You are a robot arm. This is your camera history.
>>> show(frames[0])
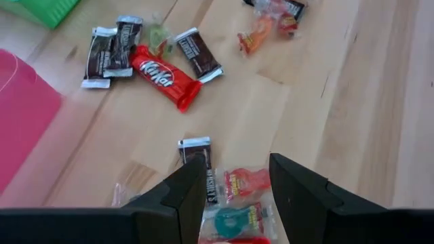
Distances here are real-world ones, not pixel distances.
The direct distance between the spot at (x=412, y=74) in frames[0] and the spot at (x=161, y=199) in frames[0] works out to 31.2 centimetres.
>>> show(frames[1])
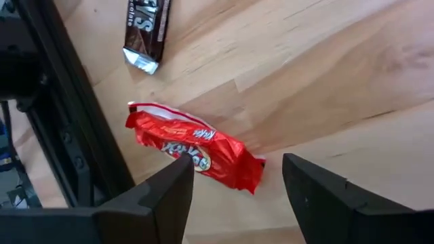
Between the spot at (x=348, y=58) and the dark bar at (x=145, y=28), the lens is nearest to the spot at (x=348, y=58).
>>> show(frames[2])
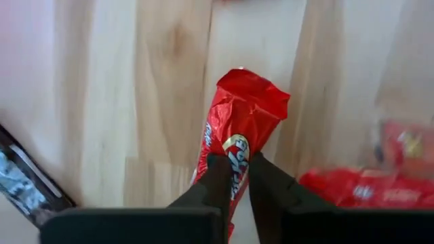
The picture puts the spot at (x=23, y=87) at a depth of 12.7 centimetres.
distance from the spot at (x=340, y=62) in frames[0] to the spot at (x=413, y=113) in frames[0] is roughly 9.3 centimetres
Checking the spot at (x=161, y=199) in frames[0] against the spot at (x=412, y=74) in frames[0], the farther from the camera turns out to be the spot at (x=412, y=74) in frames[0].
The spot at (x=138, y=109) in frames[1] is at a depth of 13.6 centimetres.
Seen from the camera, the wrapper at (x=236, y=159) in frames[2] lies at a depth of 9.8 centimetres.
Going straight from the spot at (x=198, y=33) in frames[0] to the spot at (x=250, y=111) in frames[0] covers 11.6 centimetres.
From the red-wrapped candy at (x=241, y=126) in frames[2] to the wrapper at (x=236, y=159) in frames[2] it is 1.5 centimetres.
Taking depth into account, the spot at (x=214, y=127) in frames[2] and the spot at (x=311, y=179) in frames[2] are 6.1 centimetres apart.
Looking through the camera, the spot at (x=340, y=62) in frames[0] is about 25.5 centimetres away.
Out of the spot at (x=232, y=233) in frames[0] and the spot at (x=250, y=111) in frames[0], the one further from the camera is the spot at (x=250, y=111) in frames[0].
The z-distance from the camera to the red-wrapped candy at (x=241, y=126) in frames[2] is 9.6 centimetres.
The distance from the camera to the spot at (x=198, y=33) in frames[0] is 26.5 centimetres.
